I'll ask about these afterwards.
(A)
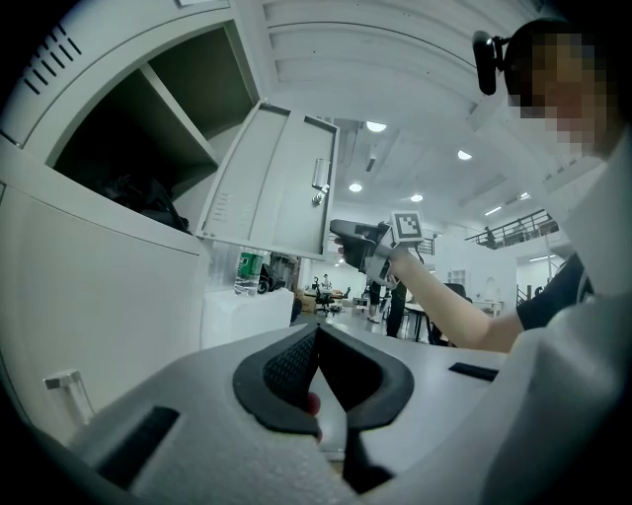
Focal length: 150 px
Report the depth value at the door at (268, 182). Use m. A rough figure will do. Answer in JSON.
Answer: {"estimate_m": 0.3}
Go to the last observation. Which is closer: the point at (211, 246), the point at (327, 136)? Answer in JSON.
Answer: {"estimate": "point at (211, 246)"}
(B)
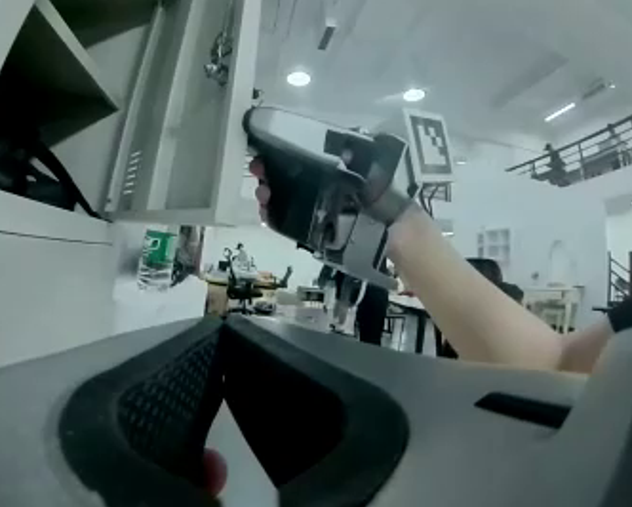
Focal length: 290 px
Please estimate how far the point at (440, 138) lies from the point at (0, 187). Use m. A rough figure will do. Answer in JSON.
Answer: {"estimate_m": 0.4}
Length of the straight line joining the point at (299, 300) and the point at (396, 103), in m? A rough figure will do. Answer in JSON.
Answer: {"estimate_m": 4.5}
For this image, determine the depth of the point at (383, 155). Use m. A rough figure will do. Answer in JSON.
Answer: {"estimate_m": 0.2}
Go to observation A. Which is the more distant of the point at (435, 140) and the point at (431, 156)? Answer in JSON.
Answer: {"estimate": "point at (431, 156)"}
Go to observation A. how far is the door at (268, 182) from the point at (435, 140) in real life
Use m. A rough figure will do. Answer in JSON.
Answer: {"estimate_m": 1.5}
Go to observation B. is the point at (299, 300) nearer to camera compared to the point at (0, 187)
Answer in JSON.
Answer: {"estimate": false}
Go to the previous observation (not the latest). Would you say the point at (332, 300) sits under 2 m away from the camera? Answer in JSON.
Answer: {"estimate": false}
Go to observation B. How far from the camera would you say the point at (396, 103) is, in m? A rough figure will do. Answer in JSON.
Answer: {"estimate_m": 5.7}
